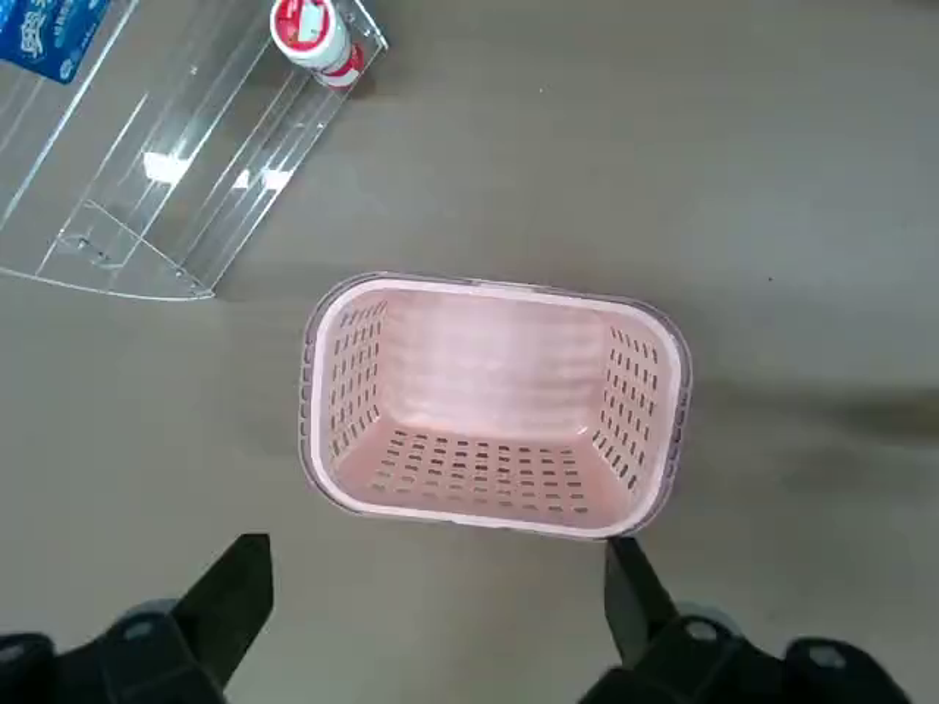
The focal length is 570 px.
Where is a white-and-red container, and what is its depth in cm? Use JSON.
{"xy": [308, 28], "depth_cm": 44.2}
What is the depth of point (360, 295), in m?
0.433
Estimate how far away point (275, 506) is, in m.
0.656
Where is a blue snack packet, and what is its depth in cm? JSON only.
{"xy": [47, 35], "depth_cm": 34.5}
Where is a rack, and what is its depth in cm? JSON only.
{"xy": [144, 169], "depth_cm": 57.7}
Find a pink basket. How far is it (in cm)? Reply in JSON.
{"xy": [464, 402], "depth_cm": 61.8}
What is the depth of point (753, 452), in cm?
62.6
